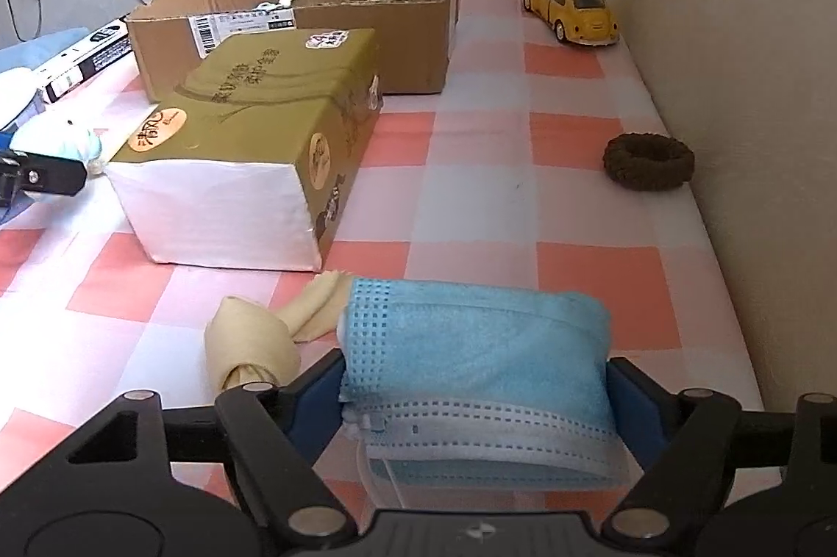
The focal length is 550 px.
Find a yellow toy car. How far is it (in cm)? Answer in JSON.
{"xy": [566, 2], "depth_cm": 39.7}
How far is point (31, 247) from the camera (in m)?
0.24
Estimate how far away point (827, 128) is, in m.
0.16
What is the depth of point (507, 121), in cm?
31.9
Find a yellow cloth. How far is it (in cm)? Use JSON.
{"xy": [251, 341], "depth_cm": 16.7}
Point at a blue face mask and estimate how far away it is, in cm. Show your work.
Position in the image: (481, 387)
Endpoints: (344, 380), (605, 391)
Span in the image = sqrt((605 - 344)**2 + (391 - 380)**2) = 261 px
Actual span ~ 6.0 cm
Distance = focal length * actual span / span in the image = 550 * 6.0 / 261 = 12.6 cm
